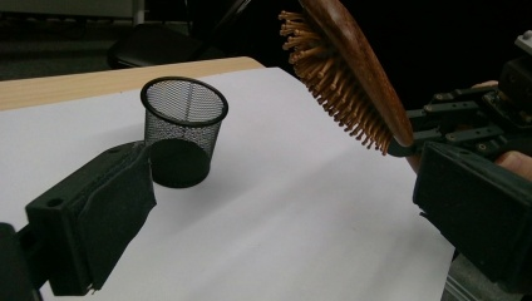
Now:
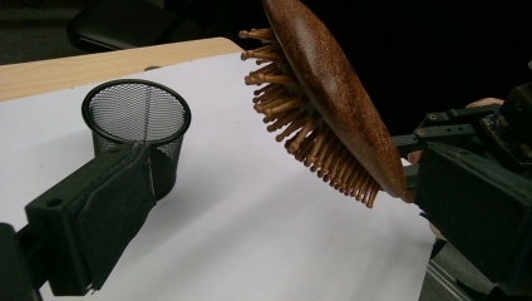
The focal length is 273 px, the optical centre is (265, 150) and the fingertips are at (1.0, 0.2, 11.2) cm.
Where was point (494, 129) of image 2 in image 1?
[495, 102]
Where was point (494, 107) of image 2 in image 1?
[495, 86]
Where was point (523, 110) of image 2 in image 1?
[516, 81]
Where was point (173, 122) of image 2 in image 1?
[211, 112]
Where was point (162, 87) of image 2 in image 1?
[203, 84]
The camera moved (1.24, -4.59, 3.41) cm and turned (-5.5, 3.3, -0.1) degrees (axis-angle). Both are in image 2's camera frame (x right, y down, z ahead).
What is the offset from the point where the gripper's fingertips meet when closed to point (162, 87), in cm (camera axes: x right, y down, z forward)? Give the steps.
Same point in image 1: (203, 84)
Lens distortion: small
Without the rotation = (203, 84) rotated by (5.5, -3.3, 0.1) degrees = (184, 54)
Shift in y = 54 - 87 = -33 px
Pixels from centre = 54 - 150 = -96 px
Depth = (focal length * move down - pixels from centre * move ahead) / shift = (273 * (-4.59) - (-96) * 3.41) / (-33) = (-1253.07 - (-327.36)) / (-33) = -925.71 / (-33) = 28.1 cm
Right of the camera = (x - centre x) * depth / focal length = (162 - 265) * 28.1 / 273 = -10.6 cm
Down from the camera = (y - centre y) * depth / focal length = (87 - 150) * 28.1 / 273 = -6.5 cm
Offset = (right, down, depth) - fingertips = (-10.6, -6.5, 28.1) - (1.0, 0.2, 11.2) = (-11.6, -6.7, 16.9) cm
Would the fingertips close on that exact spot? no
